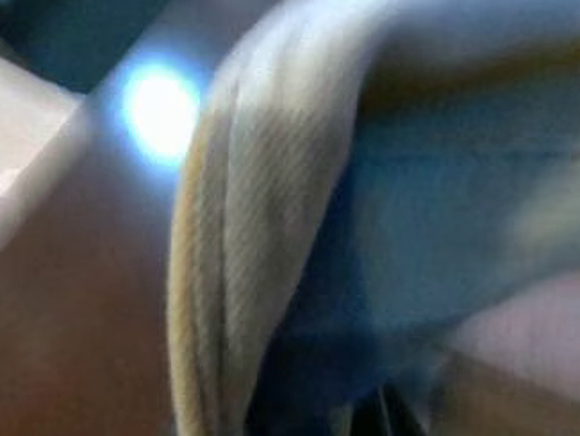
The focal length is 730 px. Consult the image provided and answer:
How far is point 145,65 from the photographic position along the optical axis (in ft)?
1.671

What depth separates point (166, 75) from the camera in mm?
486

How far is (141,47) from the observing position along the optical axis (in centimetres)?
52.3

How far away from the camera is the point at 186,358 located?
2.42 inches

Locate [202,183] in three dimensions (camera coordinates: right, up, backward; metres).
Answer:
(-0.007, 0.003, -0.060)

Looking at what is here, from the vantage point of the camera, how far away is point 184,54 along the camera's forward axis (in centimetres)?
48.9

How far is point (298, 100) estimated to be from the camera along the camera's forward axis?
61 mm

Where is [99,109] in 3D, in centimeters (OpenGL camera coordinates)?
(-13.5, 7.6, -51.1)

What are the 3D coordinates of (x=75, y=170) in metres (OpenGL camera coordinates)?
(-0.144, 0.032, -0.486)

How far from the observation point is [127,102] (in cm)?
49.6

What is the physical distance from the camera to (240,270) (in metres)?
0.061

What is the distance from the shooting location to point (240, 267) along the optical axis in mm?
61
